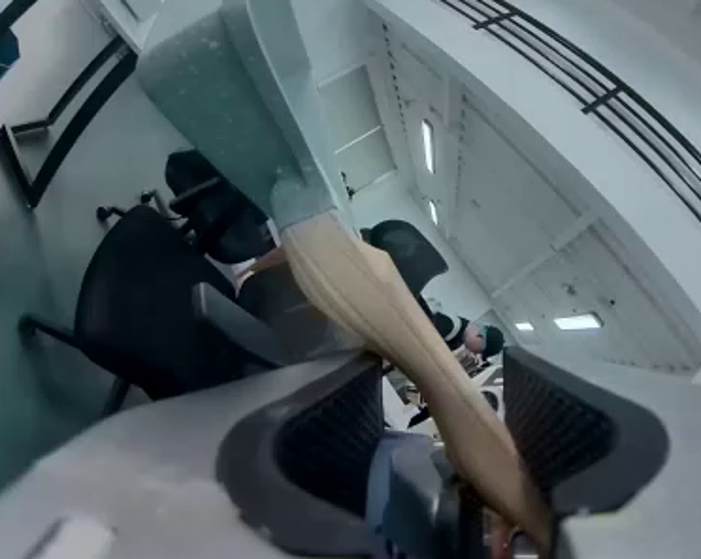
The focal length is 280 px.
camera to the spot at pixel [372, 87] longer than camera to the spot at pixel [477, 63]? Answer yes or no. Yes
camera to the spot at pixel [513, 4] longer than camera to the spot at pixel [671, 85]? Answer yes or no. Yes
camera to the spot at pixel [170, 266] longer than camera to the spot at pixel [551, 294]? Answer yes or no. No
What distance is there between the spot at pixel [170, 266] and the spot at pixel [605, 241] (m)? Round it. Around 2.9 metres
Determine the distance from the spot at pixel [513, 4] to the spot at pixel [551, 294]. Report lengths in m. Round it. Around 4.0 metres
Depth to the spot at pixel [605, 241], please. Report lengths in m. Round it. Around 1.8 metres
